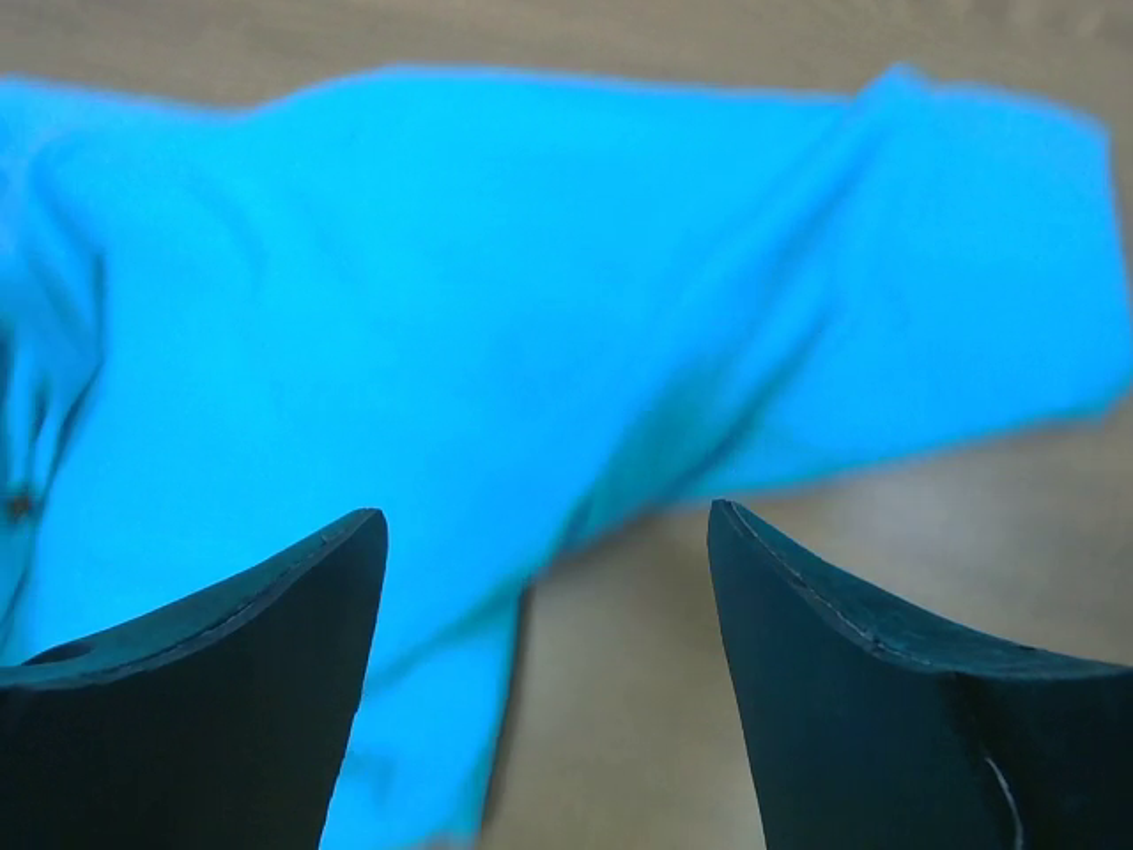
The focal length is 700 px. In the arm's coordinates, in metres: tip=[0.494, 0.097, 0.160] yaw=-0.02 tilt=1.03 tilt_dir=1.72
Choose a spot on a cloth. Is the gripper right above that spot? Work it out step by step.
Cloth: at (514, 310)
Spot straight below the gripper: (647, 519)
Offset right in the picture ≈ -0.051 m
Offset up in the picture ≈ 0.085 m
Picture right, in the arm's axes = (cos(yaw), sin(yaw)) = (cos(-0.02), sin(-0.02)) = (1.000, -0.020)
Picture up, in the arm's axes = (-sin(yaw), cos(yaw)) = (0.020, 1.000)
Move = offset right · picture right + offset up · picture up = -0.051 · (1.000, -0.020) + 0.085 · (0.020, 1.000) = (-0.049, 0.086) m
Goal = tip + move = (0.494, 0.097) + (-0.049, 0.086) = (0.445, 0.183) m
Length of the move = √((-0.049)² + 0.086²) = 0.099 m
Lined up (within 0.02 m)? 0.099 ≥ 0.02, so no
